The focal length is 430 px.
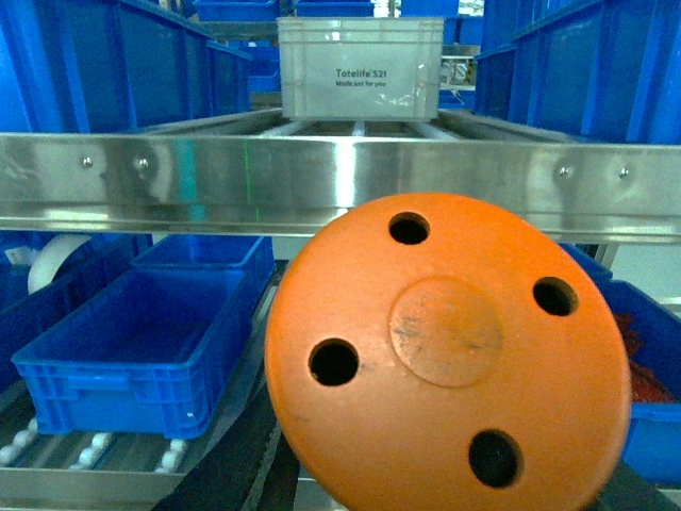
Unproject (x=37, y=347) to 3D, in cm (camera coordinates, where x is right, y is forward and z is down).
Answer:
(-56.0, 76.7, 14.8)

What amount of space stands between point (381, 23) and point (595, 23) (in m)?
0.555

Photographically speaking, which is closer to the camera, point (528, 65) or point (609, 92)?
point (609, 92)

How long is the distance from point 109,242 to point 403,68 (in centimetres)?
95.8

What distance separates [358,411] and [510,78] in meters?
1.009

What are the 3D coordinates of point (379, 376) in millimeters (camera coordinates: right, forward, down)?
(5, 72, 19)

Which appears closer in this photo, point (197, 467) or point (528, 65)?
point (197, 467)

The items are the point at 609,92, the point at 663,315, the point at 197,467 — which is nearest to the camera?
the point at 197,467

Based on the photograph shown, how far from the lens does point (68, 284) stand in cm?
106.8

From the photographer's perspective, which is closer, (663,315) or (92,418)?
(92,418)

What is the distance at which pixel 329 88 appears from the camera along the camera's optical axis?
3.310ft

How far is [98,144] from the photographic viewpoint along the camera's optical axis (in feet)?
1.345

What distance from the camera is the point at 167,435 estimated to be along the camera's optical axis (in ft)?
2.490

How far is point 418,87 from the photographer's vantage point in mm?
1003

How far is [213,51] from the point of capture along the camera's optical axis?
916mm

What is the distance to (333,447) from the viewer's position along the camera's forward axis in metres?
0.068

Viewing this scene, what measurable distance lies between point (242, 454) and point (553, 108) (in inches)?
27.97

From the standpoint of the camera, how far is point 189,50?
744 millimetres

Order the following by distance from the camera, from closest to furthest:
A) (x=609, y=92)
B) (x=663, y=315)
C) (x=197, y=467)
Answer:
(x=197, y=467), (x=609, y=92), (x=663, y=315)

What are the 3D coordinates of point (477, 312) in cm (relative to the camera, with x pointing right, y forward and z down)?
(2.3, 7.6, 0.8)

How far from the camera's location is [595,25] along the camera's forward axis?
19.96 inches

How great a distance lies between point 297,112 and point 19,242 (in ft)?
2.638

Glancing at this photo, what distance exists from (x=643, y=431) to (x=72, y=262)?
1.301m
